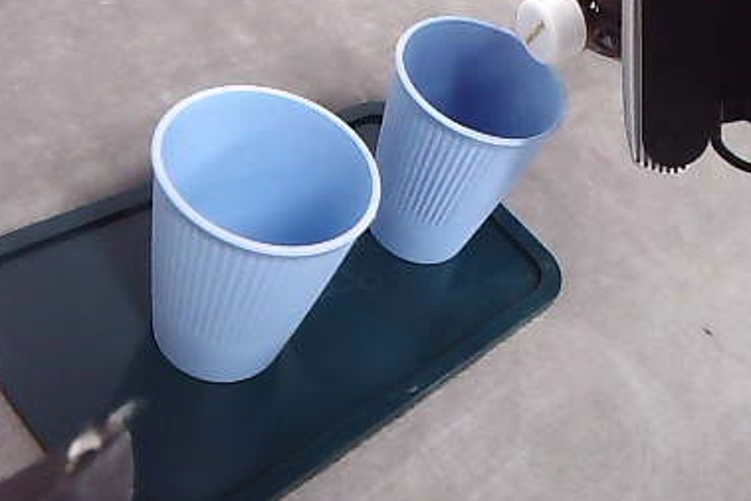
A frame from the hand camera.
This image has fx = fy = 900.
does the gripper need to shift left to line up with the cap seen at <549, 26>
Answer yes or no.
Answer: No
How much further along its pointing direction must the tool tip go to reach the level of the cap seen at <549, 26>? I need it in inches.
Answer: 11.1 in
